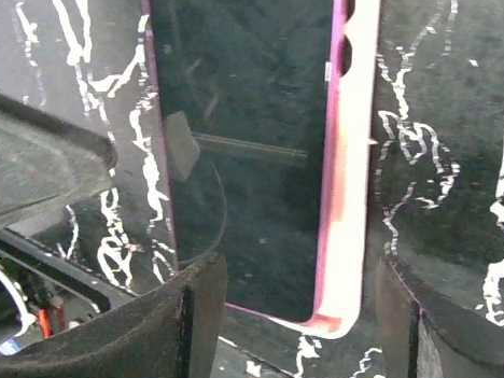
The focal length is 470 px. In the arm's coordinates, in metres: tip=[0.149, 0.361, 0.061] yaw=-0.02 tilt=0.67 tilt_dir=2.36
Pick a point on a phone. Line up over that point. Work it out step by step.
Phone: pixel (247, 8)
Spot straight below the gripper: (353, 216)
Offset right in the picture: about -0.033 m
Offset up in the picture: about 0.074 m
Picture right, in the arm's axes = (cos(yaw), sin(yaw)) = (cos(-0.02), sin(-0.02)) = (1.000, -0.020)
Picture up, in the arm's axes = (-sin(yaw), cos(yaw)) = (0.020, 1.000)
Move = offset right * picture right + offset up * picture up = -0.033 * (1.000, -0.020) + 0.074 * (0.020, 1.000) = (-0.032, 0.075) m
New position = tip + move = (0.149, 0.361) + (-0.032, 0.075) = (0.117, 0.436) m
Length of the move = sqrt((-0.032)^2 + 0.075^2) = 0.082 m
Already lined up (within 0.02 m)? 0.082 >= 0.02, so no
